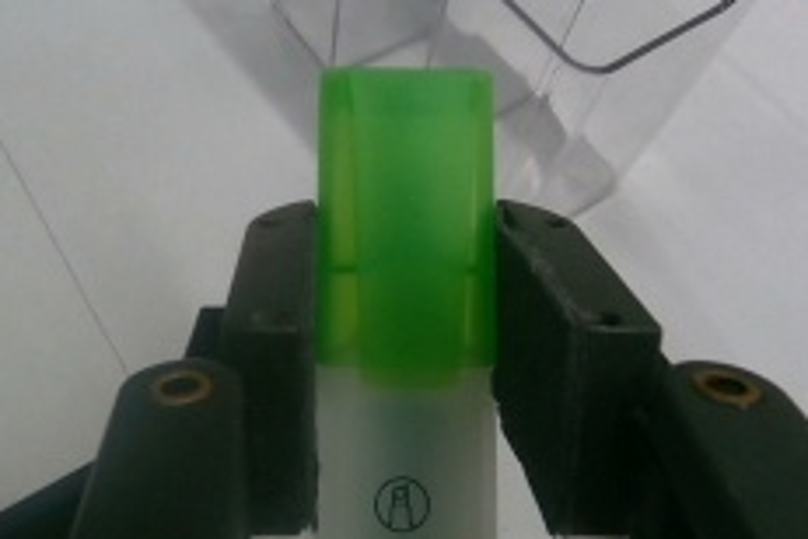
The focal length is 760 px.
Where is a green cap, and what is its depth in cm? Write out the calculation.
Position in the image: (404, 117)
Opposite edges: (407, 71), (407, 379)
Apparent size = 379 - 71 = 308 px
Actual size ≈ 3.7 cm
Distance = focal length × actual size / apparent size = 760 × 3.7 / 308 = 9.1 cm
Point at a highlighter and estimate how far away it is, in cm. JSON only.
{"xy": [404, 533], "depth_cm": 8.7}
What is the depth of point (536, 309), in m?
0.08
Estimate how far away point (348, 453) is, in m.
0.09
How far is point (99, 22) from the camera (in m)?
0.26
